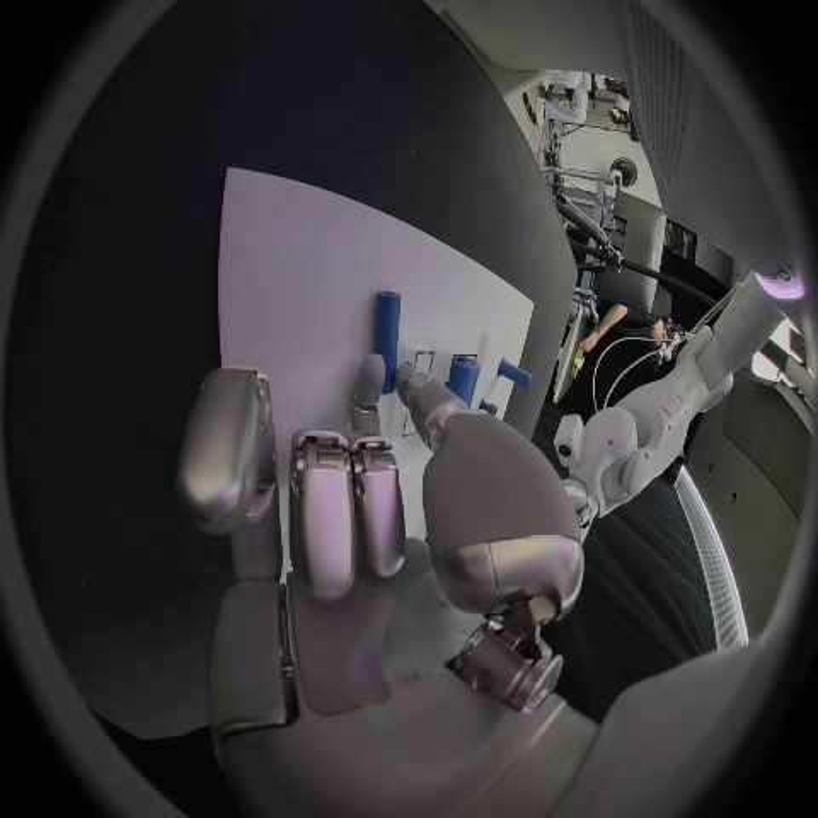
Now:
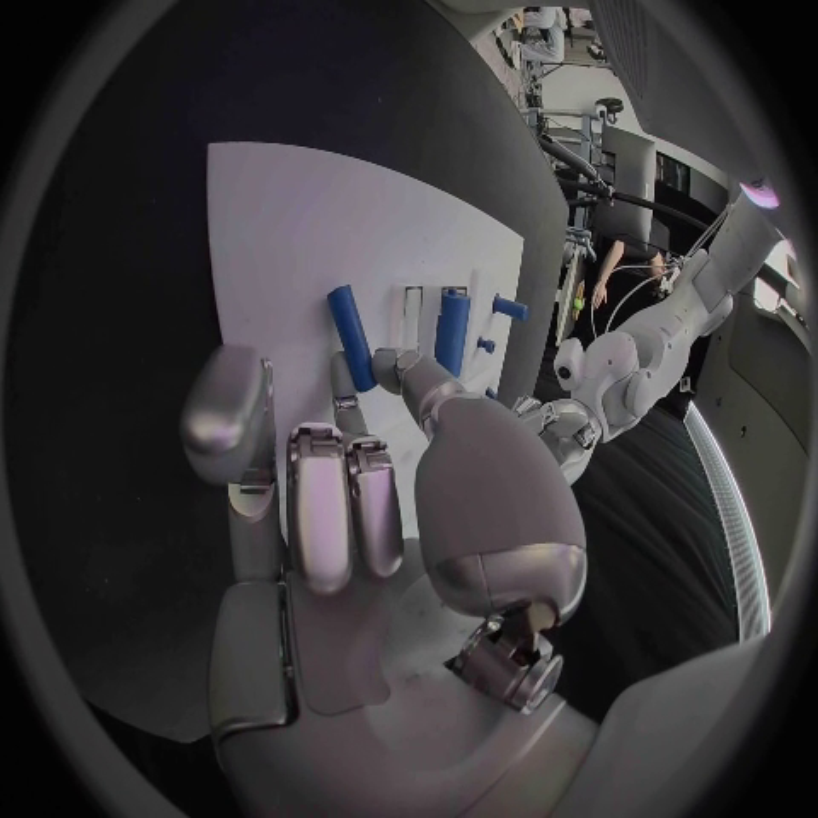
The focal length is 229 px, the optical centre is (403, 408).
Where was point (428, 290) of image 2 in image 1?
[439, 356]
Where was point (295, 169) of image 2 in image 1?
[320, 215]
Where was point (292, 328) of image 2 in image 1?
[299, 380]
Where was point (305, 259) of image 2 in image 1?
[320, 312]
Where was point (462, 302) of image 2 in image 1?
[471, 371]
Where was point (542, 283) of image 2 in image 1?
[546, 345]
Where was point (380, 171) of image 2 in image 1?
[405, 228]
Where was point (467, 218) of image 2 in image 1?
[483, 283]
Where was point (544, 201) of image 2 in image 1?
[556, 266]
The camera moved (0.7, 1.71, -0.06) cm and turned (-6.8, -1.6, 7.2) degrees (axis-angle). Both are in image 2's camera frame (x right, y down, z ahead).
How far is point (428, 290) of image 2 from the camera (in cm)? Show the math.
In image 1: (439, 356)
Lens distortion: too large to triangulate
Depth by eye ≈ 16.4 cm
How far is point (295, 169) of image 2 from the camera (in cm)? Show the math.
In image 1: (320, 215)
Lens distortion: too large to triangulate
Depth by eye ≈ 8.4 cm
